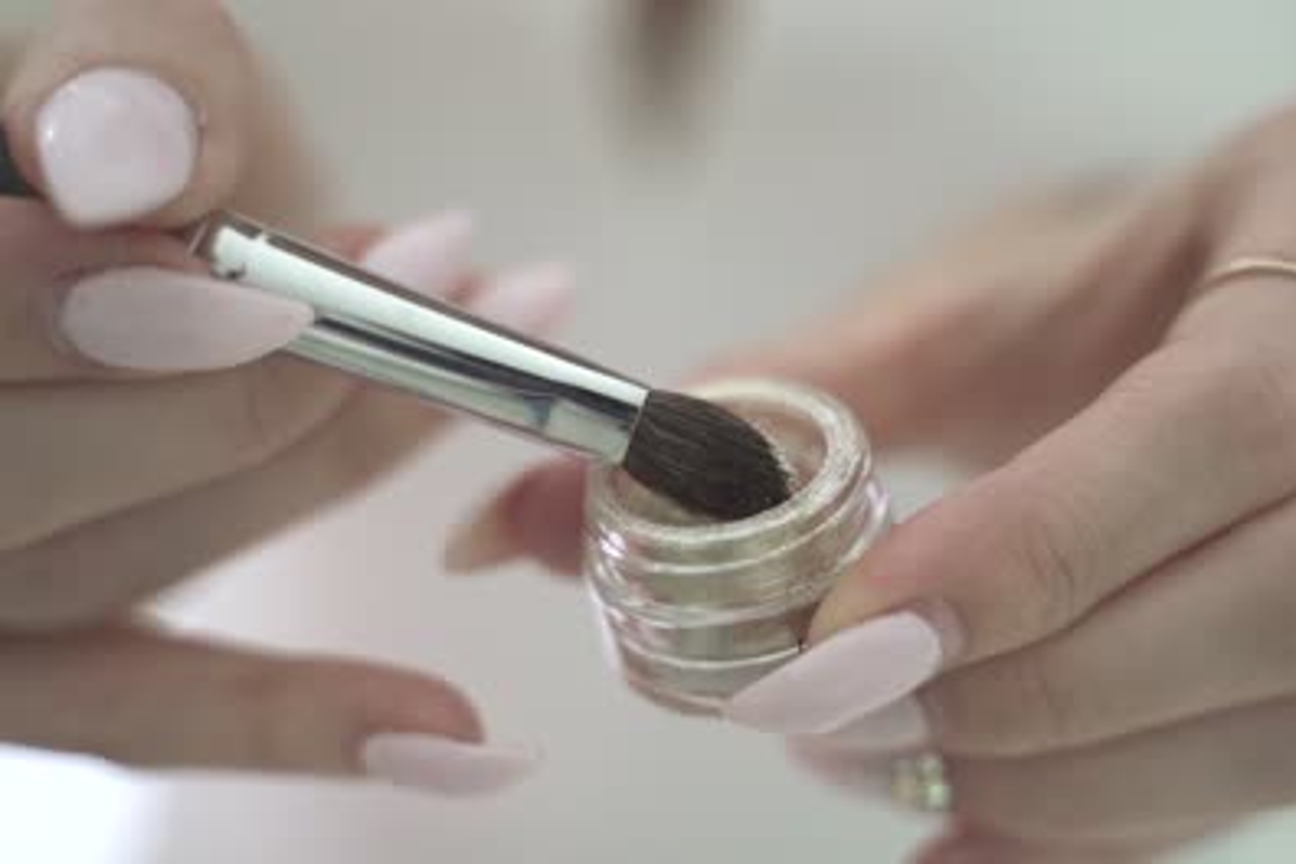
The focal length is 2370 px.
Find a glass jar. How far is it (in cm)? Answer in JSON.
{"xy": [734, 567], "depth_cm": 21.3}
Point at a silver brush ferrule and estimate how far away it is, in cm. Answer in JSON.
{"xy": [427, 345], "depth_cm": 21.8}
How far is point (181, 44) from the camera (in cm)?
21.8
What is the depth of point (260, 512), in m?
0.26
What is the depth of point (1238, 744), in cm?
24.4
